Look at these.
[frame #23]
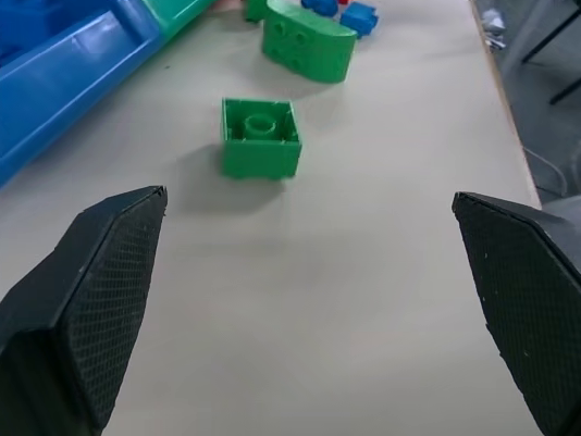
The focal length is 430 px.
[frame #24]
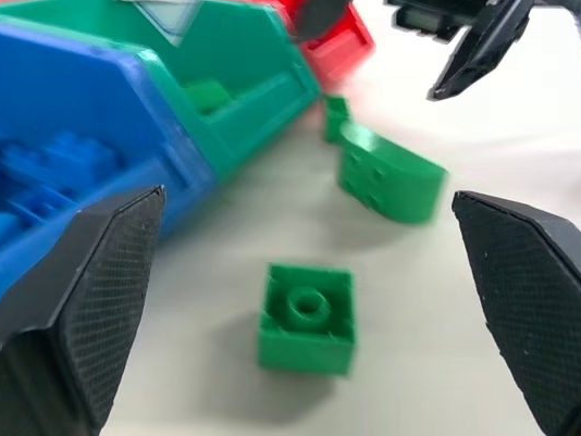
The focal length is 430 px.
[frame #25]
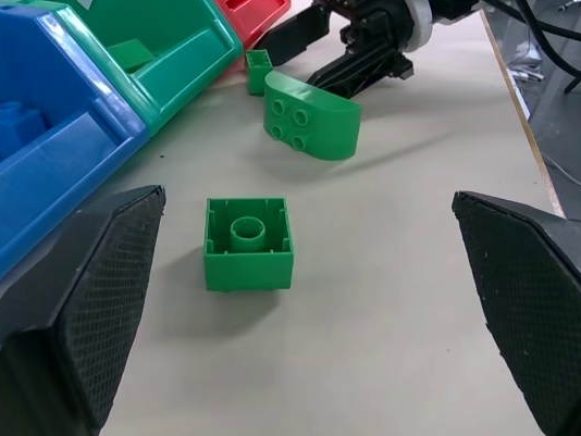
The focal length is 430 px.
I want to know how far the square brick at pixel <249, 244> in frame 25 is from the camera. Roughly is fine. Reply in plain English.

About 0.15 m.

